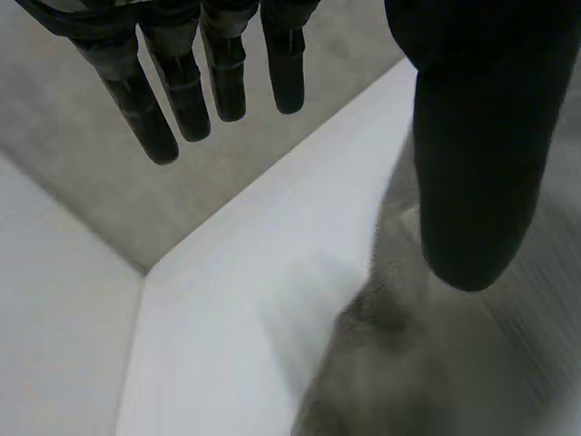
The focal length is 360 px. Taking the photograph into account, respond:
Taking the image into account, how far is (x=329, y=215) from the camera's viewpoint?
1.528 ft

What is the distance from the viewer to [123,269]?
0.67 meters

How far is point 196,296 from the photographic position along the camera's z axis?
51.0cm

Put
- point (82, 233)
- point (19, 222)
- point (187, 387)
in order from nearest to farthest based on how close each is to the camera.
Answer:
1. point (187, 387)
2. point (19, 222)
3. point (82, 233)

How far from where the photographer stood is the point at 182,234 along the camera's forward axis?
0.73 meters

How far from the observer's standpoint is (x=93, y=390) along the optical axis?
40.5 centimetres

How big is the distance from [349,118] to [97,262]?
525mm

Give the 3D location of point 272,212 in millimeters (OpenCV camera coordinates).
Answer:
(-30, -14, 581)

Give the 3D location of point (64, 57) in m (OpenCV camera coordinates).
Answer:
(-0.379, -0.272, 0.588)

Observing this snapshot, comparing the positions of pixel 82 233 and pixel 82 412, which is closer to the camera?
pixel 82 412

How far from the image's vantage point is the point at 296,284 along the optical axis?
39.2cm

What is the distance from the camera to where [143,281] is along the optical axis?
695 mm

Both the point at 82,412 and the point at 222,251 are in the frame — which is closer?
the point at 82,412

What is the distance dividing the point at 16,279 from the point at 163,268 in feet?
0.87

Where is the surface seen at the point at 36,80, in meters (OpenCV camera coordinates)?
(-0.423, -0.234, 0.586)

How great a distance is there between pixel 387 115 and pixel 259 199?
265 mm

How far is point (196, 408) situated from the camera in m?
0.34

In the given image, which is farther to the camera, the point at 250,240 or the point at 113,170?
the point at 113,170

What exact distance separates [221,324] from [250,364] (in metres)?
0.09

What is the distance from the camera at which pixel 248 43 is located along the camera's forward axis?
26.03 inches

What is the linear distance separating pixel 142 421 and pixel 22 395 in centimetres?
11.4

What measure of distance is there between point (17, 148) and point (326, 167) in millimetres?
528

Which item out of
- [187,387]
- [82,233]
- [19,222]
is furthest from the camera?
[82,233]
